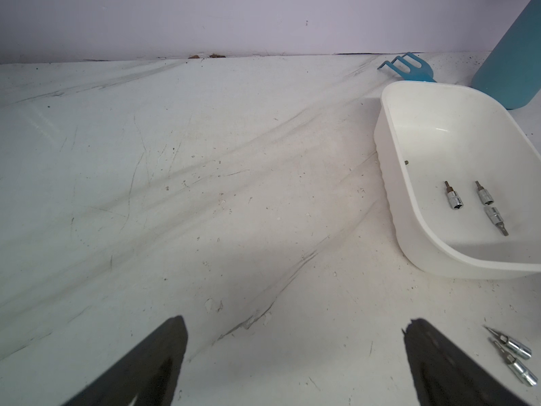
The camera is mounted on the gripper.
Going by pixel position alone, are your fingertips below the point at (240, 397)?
no
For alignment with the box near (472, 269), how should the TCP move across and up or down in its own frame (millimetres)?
144 millimetres right and 45 millimetres down
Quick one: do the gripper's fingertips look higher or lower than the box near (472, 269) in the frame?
lower
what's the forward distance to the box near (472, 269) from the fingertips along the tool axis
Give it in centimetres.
roughly 8.3 centimetres
